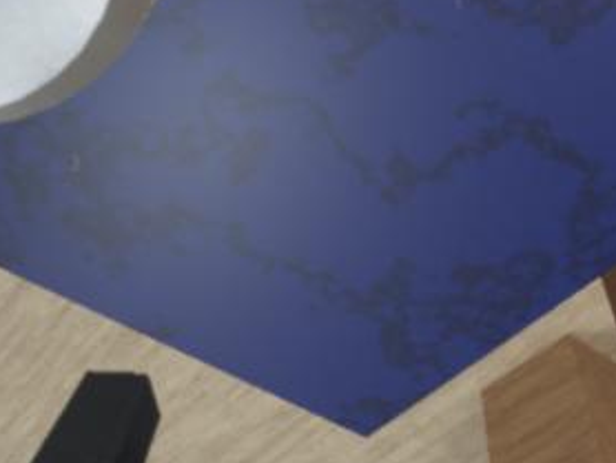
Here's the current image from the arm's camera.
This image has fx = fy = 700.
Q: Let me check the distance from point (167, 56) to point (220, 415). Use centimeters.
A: 153.6 cm
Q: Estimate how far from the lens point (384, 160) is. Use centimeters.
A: 22.7 cm
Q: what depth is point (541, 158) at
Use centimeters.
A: 22.1 cm
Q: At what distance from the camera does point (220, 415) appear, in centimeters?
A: 166.4 cm
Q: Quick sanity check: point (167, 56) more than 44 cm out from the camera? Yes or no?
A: no
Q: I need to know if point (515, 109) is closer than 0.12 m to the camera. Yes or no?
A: no
